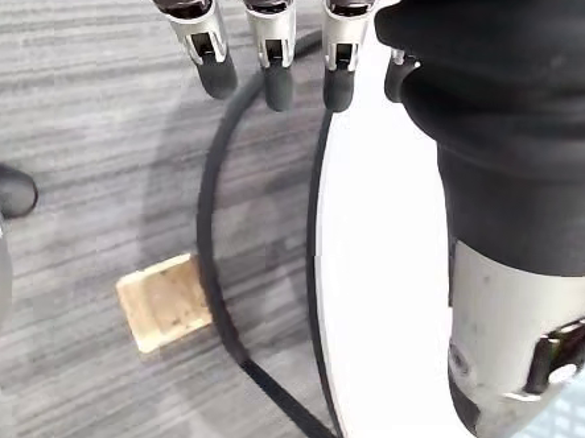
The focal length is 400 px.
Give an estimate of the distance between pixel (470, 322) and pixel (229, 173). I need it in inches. 21.7 in
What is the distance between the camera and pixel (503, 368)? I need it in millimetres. 77 mm
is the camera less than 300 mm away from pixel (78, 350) no
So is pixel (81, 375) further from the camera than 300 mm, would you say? yes
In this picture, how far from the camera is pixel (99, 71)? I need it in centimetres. 54.0 cm
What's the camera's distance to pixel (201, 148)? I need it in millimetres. 593 mm
